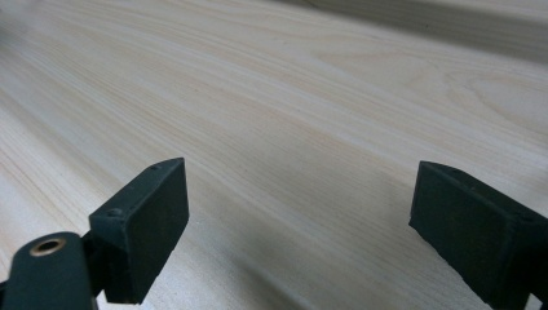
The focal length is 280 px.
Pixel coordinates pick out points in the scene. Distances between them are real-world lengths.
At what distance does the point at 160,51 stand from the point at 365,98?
16.6cm

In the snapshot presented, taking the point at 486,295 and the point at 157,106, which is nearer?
the point at 486,295

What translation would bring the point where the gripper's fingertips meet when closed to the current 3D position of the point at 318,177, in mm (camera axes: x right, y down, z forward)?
(15, 6, 37)

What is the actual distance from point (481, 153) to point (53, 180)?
0.785ft

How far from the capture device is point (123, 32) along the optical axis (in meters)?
0.252

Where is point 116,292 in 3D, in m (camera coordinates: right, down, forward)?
(-0.037, 0.033, 0.066)

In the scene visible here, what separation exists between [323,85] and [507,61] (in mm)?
113

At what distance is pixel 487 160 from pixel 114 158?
0.207 m

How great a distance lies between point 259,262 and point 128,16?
0.267 meters

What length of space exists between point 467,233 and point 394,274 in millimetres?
58

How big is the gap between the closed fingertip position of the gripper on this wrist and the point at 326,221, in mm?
41

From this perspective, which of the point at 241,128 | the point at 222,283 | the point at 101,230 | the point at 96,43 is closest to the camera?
the point at 101,230

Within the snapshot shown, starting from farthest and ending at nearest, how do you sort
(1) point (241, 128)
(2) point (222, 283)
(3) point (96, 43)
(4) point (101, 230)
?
1. (3) point (96, 43)
2. (1) point (241, 128)
3. (2) point (222, 283)
4. (4) point (101, 230)

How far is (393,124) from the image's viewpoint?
6.21 inches

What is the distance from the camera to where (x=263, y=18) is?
0.768 ft

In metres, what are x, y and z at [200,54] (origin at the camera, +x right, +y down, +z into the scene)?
(-0.056, -0.077, 0.217)

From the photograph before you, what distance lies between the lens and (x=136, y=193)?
71mm

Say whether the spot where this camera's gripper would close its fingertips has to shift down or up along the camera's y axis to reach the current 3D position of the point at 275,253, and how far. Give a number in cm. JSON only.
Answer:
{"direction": "down", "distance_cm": 4.0}

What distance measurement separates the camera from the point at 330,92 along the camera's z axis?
0.177m

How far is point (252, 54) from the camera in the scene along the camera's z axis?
0.682ft

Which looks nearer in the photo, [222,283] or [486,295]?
[486,295]

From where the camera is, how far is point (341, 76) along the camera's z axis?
0.601 ft

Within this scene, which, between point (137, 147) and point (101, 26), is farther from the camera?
point (101, 26)

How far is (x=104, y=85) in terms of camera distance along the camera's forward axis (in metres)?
0.212

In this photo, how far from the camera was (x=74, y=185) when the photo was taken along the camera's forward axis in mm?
162

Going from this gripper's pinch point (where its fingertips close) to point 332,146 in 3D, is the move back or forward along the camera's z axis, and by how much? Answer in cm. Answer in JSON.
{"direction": "forward", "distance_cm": 4.5}

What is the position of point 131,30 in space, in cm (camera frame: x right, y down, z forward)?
(-12.9, -11.3, 25.3)
